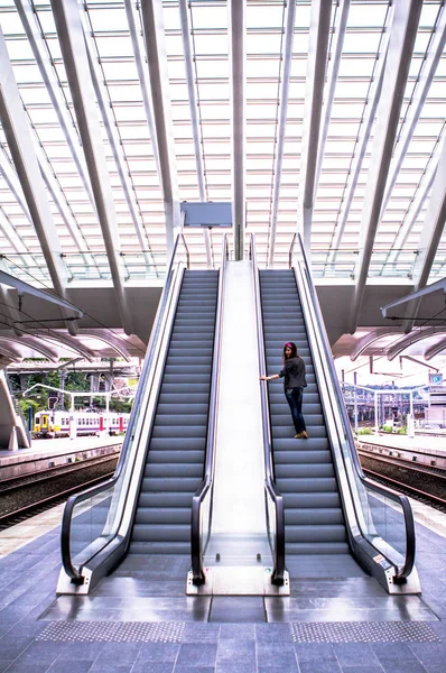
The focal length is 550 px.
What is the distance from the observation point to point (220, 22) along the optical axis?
1570 cm

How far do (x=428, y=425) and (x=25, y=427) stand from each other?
41.0 meters

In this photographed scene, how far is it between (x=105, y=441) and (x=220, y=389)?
29677mm

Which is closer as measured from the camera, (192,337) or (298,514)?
(298,514)

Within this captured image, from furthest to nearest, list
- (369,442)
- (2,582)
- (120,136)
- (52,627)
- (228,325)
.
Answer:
(369,442), (120,136), (228,325), (2,582), (52,627)

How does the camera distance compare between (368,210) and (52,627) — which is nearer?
(52,627)

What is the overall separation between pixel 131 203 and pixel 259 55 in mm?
8004

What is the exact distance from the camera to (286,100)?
17844mm

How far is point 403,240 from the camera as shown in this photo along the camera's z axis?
24.0 metres

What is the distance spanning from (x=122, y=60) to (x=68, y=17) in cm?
473

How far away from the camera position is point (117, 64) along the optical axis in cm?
1672

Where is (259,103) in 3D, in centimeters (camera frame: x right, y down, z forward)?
(121, -775, 1845)

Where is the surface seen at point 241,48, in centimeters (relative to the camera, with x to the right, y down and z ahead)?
(46, -717, 1380)

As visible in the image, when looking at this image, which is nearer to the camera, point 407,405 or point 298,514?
point 298,514

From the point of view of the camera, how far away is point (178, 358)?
10.6 m

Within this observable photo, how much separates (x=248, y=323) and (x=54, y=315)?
857 cm

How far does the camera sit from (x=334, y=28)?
50.6 feet

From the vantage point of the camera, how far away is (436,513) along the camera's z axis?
1012 cm

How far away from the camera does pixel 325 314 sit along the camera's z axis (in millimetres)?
17641

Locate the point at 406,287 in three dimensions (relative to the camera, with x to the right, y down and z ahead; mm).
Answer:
(5437, -1447, 16422)

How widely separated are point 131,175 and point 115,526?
55.7ft

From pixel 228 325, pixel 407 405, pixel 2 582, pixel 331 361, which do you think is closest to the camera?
pixel 2 582

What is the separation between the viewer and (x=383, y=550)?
5645 mm
